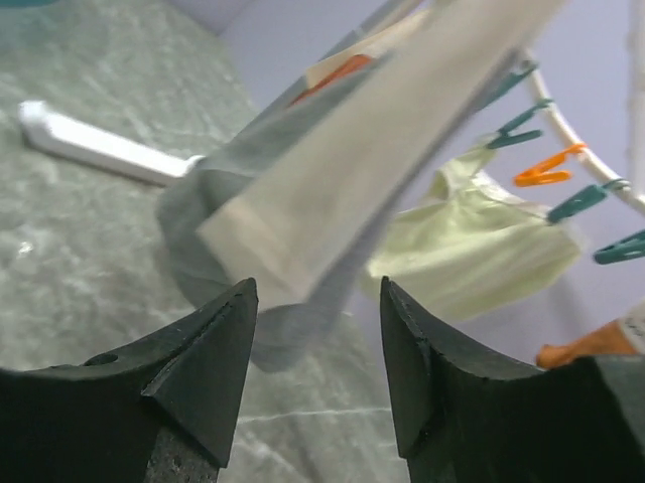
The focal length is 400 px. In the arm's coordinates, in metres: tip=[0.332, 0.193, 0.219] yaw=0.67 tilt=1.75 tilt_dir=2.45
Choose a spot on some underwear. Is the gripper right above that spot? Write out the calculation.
Underwear: at (303, 171)
Where the gripper would land: (53, 463)
Gap right in the image ≈ -0.021 m (as if seen from straight overhead; perspective puts the point's pixel right of the landing spot)
Gap up in the image ≈ 0.055 m
Image right, in the arm's axes = (cos(yaw), sin(yaw)) = (cos(0.67), sin(0.67)) = (0.784, 0.621)
Image up, in the arm's axes = (-sin(yaw), cos(yaw)) = (-0.621, 0.784)
Move = gap right · image right + gap up · image up = -0.021 · (0.784, 0.621) + 0.055 · (-0.621, 0.784) = (-0.051, 0.030) m
Target = tip + move = (0.332, 0.193) + (-0.051, 0.030) = (0.281, 0.223) m
Distance to move = √((-0.051)² + 0.030²) = 0.059 m
Lined up (within 0.02 m)? 0.059 ≥ 0.02, so no
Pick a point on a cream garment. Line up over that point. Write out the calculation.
Cream garment: at (474, 253)
Where the gripper would land: (53, 463)
Gap right in the image ≈ 0.234 m
Gap up in the image ≈ 0.249 m
Image right, in the arm's axes = (cos(yaw), sin(yaw)) = (cos(0.67), sin(0.67)) = (0.784, 0.621)
Image up, in the arm's axes = (-sin(yaw), cos(yaw)) = (-0.621, 0.784)
Move = gap right · image right + gap up · image up = 0.234 · (0.784, 0.621) + 0.249 · (-0.621, 0.784) = (0.029, 0.341) m
Target = tip + move = (0.332, 0.193) + (0.029, 0.341) = (0.361, 0.534) m
Distance to move = √(0.029² + 0.341²) = 0.342 m
Lined up before moving (within 0.02 m)? 0.342 ≥ 0.02, so no
